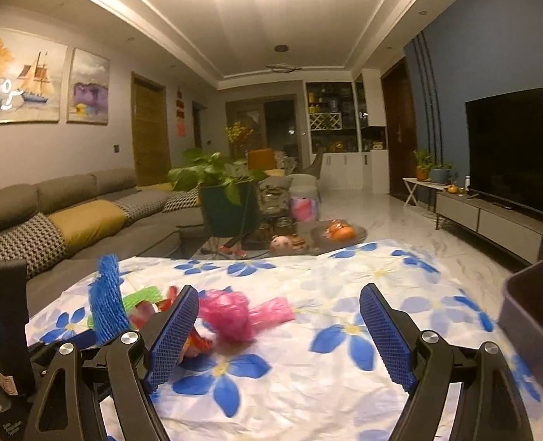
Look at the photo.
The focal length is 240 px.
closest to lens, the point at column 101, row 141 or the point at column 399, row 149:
The point at column 101, row 141.
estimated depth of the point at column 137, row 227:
1.60 m.
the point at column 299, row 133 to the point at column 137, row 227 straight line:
4.10 m.
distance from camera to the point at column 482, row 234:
1.30 m.
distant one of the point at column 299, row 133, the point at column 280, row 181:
The point at column 299, row 133.
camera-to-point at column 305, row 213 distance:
2.30 m.
